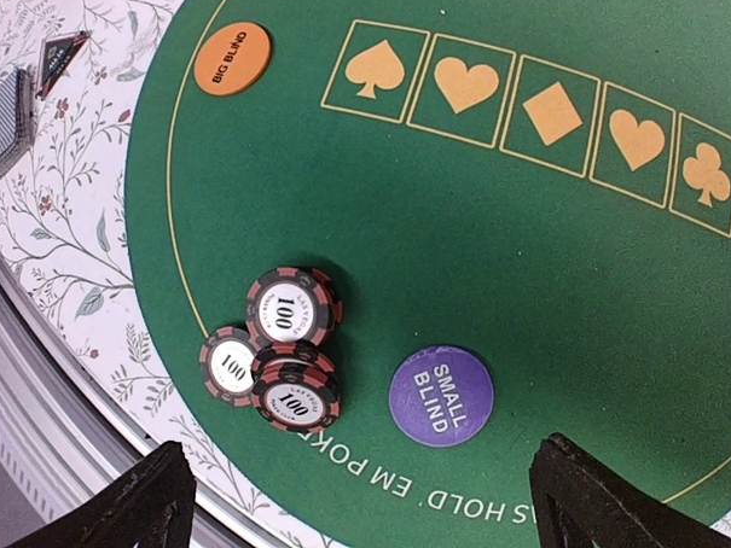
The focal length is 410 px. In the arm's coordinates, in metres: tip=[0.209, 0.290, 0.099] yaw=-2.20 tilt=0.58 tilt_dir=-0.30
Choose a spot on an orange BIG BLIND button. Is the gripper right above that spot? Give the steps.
Orange BIG BLIND button: at (232, 59)
Spot straight below the gripper: (400, 392)
Error right in the picture ≈ -0.086 m
Error up in the picture ≈ 0.176 m
Picture right, in the arm's axes = (cos(yaw), sin(yaw)) = (cos(-2.20), sin(-2.20)) = (-0.589, -0.808)
Picture up, in the arm's axes = (-sin(yaw), cos(yaw)) = (0.808, -0.589)
Move = error right × picture right + error up × picture up = -0.086 × (-0.589, -0.808) + 0.176 × (0.808, -0.589) = (0.193, -0.034) m
Goal = tip + move = (0.209, 0.290) + (0.193, -0.034) = (0.402, 0.256) m
Length of the move = √(0.193² + (-0.034)²) = 0.196 m
Lined up (within 0.02 m)? 0.196 ≥ 0.02, so no
